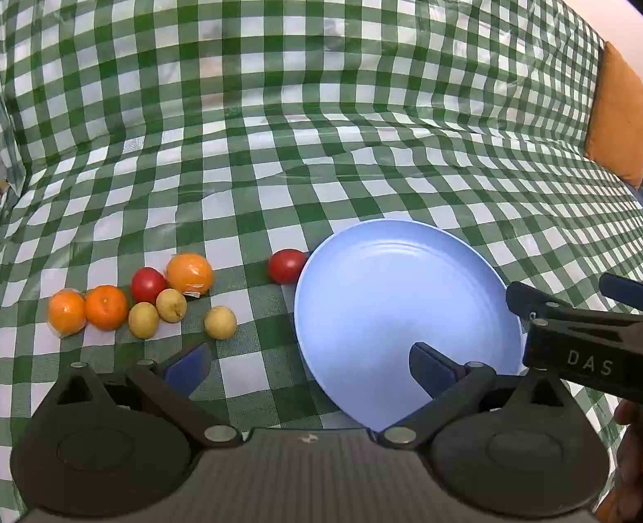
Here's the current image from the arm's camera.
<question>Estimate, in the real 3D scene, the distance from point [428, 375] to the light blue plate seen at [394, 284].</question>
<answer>15.5 centimetres</answer>
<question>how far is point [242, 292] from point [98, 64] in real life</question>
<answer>38.9 centimetres</answer>
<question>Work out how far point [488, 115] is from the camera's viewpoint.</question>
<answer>51.4 centimetres</answer>
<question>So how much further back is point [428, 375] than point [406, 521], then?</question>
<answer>7.7 centimetres</answer>
